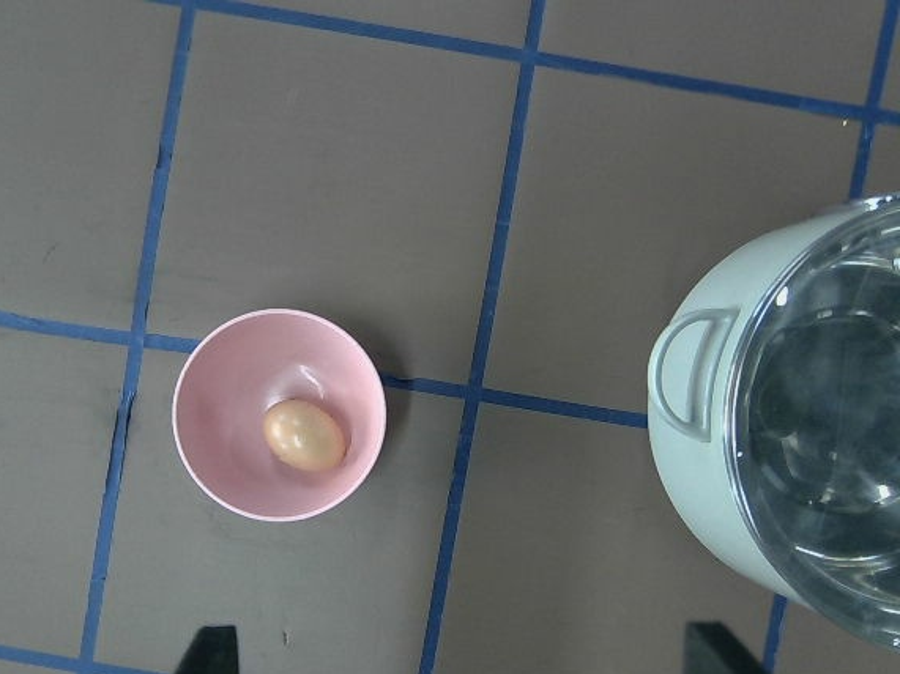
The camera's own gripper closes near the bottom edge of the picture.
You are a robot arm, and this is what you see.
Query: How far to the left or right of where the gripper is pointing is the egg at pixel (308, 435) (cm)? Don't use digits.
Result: Seven centimetres to the left
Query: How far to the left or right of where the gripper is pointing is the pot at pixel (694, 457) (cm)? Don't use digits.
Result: Sixteen centimetres to the right
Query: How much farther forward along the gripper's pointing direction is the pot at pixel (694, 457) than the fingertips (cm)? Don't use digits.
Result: Twenty-six centimetres
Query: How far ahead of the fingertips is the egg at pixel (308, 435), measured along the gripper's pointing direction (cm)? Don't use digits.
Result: Thirty-two centimetres
